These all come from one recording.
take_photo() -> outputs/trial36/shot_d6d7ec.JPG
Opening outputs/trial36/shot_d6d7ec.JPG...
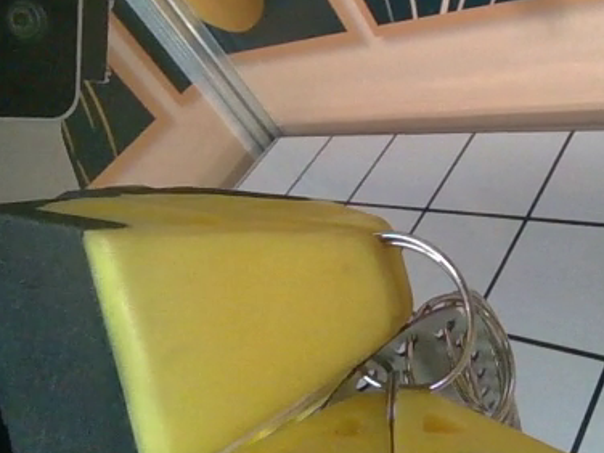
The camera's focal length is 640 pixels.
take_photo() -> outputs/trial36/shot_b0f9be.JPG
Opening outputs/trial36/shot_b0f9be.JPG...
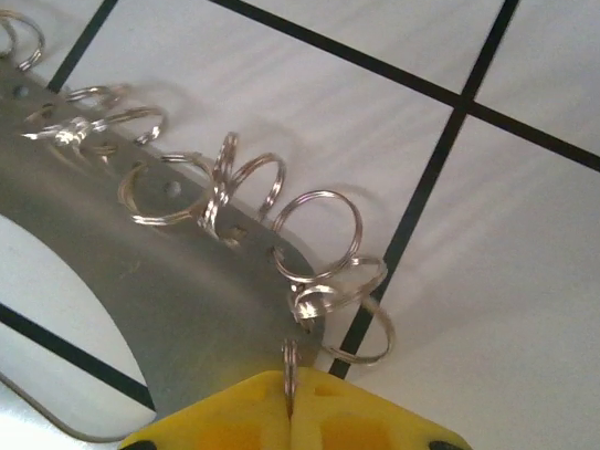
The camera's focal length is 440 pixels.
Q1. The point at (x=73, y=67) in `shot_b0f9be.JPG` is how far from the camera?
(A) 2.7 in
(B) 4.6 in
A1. (B)

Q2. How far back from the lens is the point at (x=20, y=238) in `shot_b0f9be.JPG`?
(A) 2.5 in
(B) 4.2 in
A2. (B)

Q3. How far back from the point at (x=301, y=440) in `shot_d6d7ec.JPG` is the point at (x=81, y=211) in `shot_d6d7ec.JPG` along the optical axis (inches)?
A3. 1.0 in

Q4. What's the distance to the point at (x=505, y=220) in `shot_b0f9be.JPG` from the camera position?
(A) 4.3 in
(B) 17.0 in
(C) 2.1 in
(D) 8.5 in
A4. (A)

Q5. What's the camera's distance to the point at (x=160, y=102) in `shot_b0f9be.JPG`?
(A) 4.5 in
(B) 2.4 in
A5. (A)

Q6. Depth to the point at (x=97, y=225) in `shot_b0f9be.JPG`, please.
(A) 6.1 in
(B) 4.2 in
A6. (B)

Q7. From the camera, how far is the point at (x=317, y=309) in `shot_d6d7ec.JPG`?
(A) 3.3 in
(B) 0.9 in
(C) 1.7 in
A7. (A)

